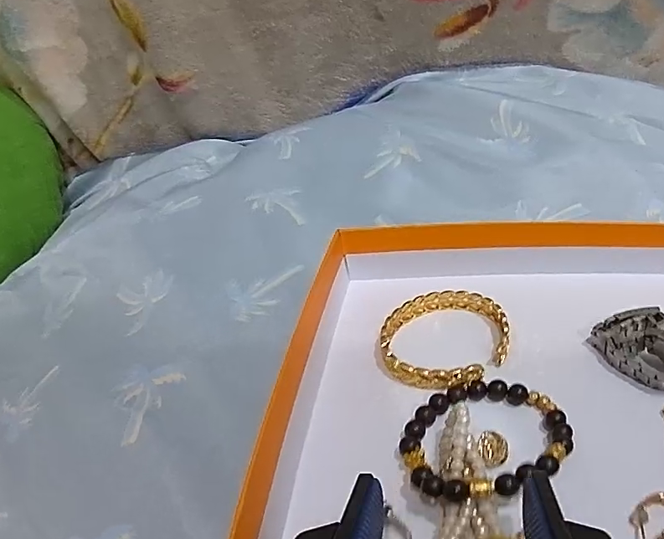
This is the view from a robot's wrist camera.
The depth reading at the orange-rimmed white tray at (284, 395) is 179 mm.
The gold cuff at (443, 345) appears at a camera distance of 220 mm.
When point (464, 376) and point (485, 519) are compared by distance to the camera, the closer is point (485, 519).
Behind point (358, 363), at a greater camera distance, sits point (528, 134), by 108 mm.
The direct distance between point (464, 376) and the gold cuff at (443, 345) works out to 26 mm.
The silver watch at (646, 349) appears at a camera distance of 181 mm.
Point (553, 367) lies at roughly 196 mm from the camera.
